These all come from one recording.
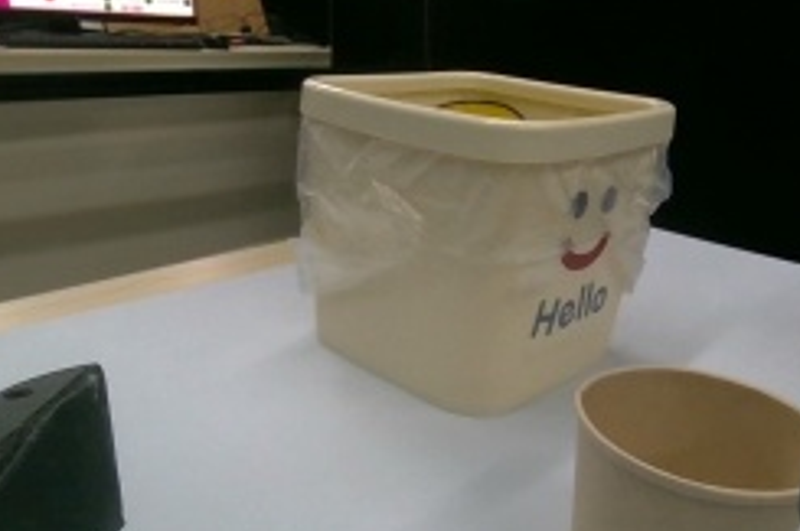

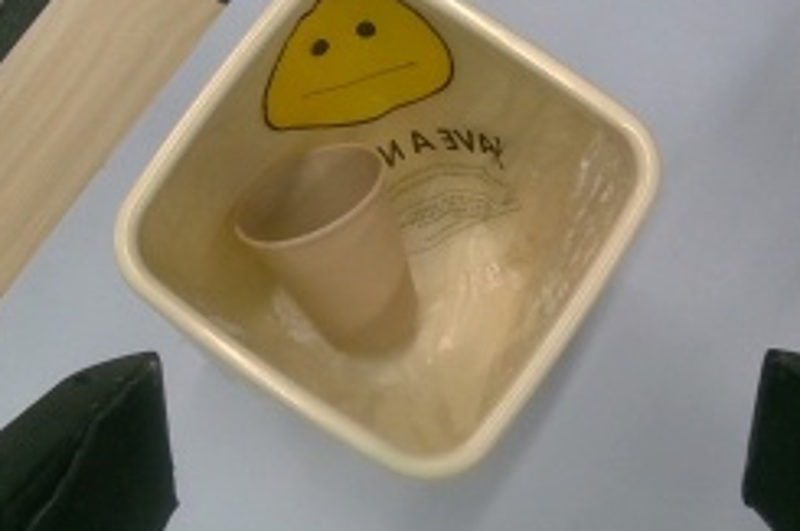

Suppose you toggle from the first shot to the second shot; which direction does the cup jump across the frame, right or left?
left
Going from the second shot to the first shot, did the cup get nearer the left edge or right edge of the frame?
right edge
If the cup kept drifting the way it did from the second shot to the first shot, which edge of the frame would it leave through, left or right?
right
